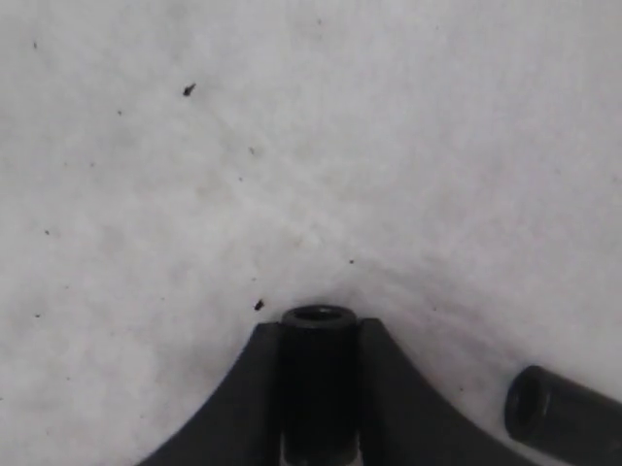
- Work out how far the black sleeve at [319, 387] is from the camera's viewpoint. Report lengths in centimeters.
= 10.0
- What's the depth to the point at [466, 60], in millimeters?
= 103
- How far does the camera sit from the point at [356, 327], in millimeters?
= 103
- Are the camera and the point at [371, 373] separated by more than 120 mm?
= Nope
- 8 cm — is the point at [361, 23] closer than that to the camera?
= Nope
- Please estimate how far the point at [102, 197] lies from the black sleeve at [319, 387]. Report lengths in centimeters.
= 6.4
